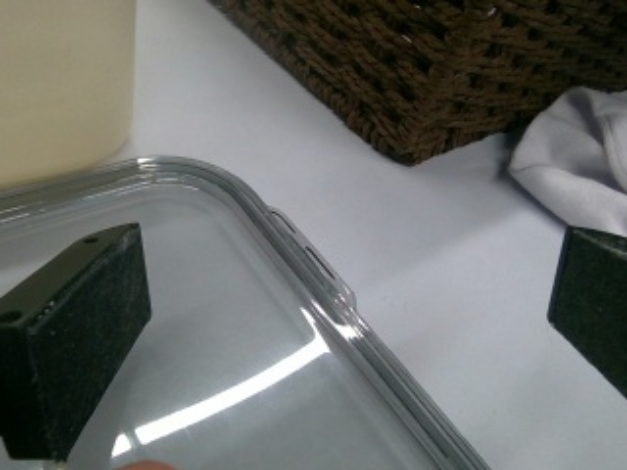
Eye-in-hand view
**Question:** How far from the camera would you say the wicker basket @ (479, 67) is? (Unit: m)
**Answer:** I'd say 0.161 m.

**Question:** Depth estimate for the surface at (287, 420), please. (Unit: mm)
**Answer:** About 98 mm.

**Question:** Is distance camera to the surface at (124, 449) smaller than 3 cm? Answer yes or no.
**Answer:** No

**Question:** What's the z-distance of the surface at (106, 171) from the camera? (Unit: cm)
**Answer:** I'd say 13.2 cm.

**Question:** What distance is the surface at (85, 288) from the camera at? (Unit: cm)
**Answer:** It's about 6.5 cm away.

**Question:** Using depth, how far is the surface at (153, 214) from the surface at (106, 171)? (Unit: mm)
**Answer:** Best guess: 22 mm.

